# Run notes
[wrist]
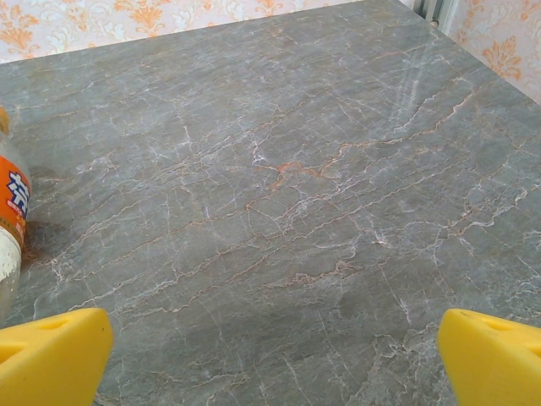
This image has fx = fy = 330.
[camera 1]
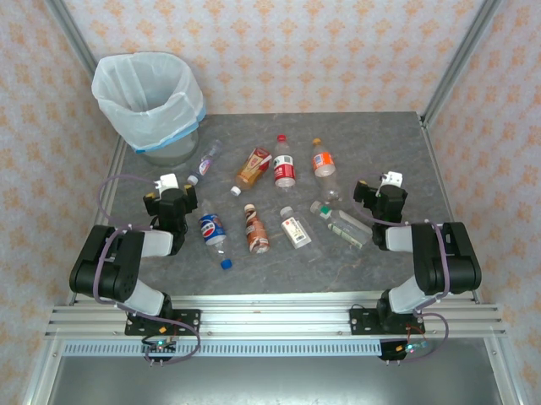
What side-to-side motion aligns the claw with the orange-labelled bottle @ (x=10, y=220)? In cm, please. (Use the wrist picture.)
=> Roughly 13.7 cm left for the orange-labelled bottle @ (x=10, y=220).
